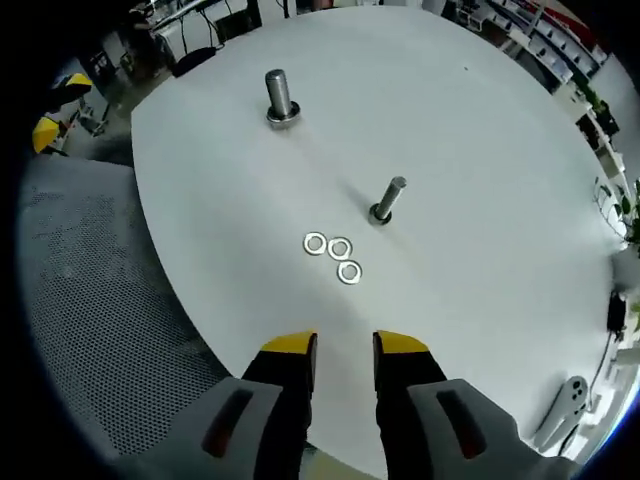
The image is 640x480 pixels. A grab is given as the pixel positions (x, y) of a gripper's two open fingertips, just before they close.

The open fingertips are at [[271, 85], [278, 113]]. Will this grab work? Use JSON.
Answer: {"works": true}

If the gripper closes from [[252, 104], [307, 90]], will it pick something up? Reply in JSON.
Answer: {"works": true}

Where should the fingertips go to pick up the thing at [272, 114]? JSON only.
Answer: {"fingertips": [[261, 104], [298, 90]]}

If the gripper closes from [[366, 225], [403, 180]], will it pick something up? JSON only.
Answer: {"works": true}

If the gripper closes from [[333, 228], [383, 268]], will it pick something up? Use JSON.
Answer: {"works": false, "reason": "misses"}

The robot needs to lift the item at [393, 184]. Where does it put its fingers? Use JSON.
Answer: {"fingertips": [[377, 173], [397, 235]]}

